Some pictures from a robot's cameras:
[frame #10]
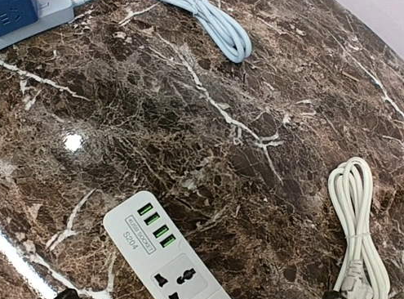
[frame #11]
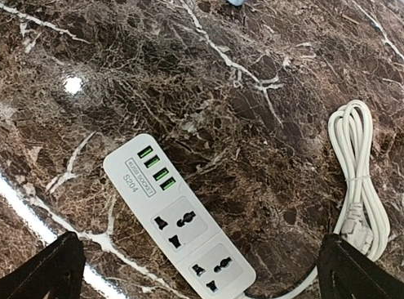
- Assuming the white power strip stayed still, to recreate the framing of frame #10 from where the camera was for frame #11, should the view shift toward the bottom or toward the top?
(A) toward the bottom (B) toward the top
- (B)
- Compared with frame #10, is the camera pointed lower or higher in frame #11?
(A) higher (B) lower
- (B)
